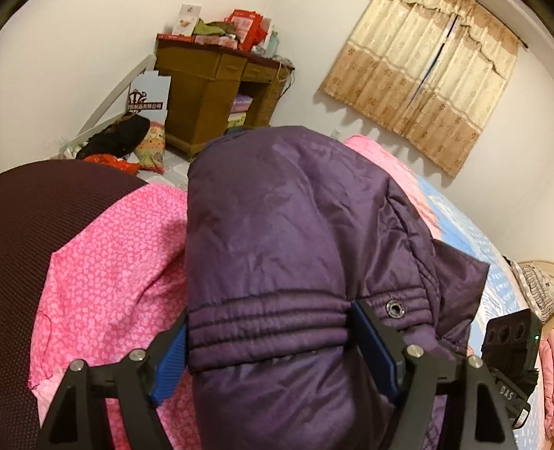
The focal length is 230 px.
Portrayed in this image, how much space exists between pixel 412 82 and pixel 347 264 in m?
2.163

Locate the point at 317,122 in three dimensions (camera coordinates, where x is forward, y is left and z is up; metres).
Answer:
(2.070, -0.387, 0.995)

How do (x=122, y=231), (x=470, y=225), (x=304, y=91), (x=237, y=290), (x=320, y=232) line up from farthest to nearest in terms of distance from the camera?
(x=304, y=91) → (x=470, y=225) → (x=122, y=231) → (x=320, y=232) → (x=237, y=290)

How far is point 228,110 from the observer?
143.3cm

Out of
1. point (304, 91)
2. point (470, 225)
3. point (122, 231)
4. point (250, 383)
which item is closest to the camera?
point (250, 383)

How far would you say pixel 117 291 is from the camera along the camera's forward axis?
0.141m

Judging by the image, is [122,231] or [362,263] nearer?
[362,263]

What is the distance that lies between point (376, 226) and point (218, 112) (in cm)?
150.6

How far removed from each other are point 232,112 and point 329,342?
1795 millimetres

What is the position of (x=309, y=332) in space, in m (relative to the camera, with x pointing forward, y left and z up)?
(0.089, -0.014, -0.045)

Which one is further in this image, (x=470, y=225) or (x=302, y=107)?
(x=302, y=107)

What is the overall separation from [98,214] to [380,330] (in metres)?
0.252

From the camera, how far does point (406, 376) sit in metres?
0.058

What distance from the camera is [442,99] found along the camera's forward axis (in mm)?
1407

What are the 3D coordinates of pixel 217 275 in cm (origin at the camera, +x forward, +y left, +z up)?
(10.1, 2.7, -2.3)

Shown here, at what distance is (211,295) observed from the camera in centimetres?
9.7

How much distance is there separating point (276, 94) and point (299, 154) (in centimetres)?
211.0

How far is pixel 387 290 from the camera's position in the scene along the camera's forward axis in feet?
0.382

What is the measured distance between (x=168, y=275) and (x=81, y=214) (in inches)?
4.88

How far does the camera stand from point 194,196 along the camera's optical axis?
0.136 metres

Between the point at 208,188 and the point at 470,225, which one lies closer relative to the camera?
the point at 208,188

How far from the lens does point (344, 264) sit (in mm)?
116

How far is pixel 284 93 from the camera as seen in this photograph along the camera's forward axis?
2.038m
